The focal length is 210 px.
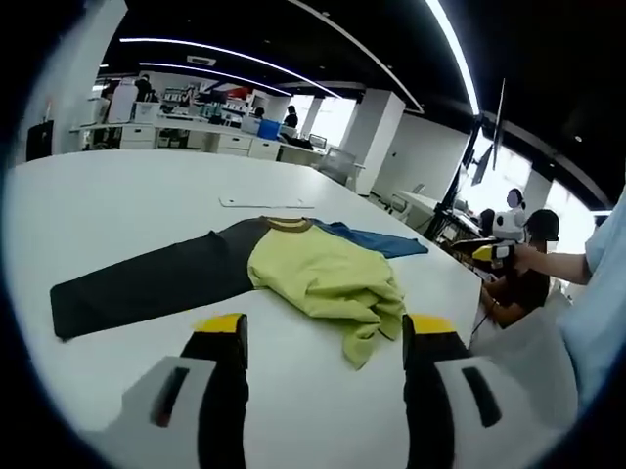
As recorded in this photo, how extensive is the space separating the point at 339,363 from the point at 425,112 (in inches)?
218.96

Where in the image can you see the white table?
(117, 195)

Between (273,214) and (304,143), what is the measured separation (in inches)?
102.02

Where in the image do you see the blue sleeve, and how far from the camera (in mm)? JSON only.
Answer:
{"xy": [377, 239], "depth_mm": 590}

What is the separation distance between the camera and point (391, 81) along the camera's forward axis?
10.481 ft

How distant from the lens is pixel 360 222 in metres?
0.677

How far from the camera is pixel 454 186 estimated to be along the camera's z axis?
0.915m

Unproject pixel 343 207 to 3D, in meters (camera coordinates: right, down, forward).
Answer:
(0.077, -0.079, 0.758)

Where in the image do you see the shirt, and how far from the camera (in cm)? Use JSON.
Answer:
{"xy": [322, 278], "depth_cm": 32.7}

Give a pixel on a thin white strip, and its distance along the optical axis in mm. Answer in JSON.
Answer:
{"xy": [262, 203], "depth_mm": 532}

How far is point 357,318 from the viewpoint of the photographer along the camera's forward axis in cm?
24.0

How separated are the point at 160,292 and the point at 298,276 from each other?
0.204m

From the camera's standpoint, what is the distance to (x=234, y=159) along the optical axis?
869 millimetres

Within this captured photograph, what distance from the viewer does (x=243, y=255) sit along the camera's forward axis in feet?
1.044

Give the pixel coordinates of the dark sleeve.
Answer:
[147, 282]

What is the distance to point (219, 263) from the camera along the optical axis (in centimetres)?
28.1

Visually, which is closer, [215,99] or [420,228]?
[420,228]

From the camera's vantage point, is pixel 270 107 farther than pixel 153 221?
Yes

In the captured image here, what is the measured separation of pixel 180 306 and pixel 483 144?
5.263 metres

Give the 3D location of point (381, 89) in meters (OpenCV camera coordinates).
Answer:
(1.299, -3.071, 3.648)

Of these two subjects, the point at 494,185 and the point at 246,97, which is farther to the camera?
the point at 246,97

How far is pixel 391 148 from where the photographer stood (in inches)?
186.98
